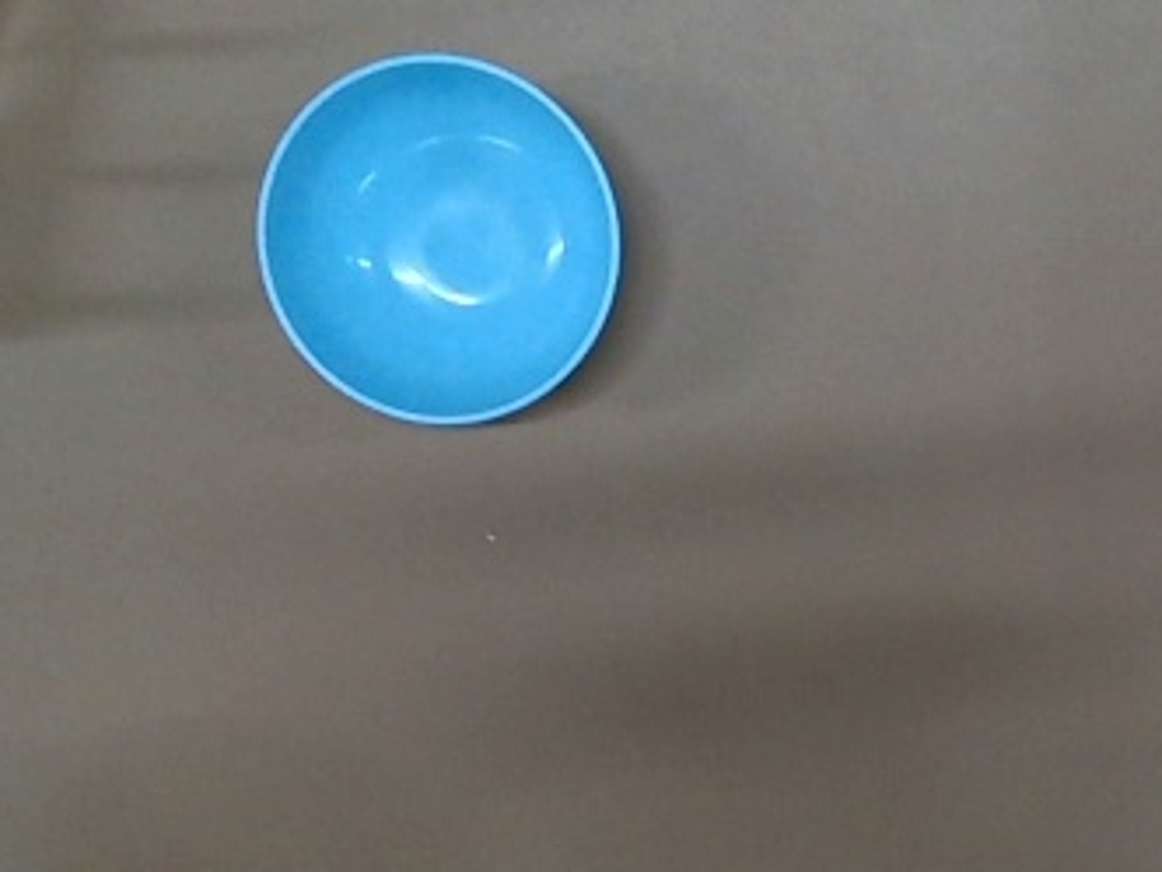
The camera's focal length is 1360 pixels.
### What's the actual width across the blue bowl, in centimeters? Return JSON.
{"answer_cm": 13.1}

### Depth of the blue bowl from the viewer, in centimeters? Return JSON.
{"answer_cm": 53.3}

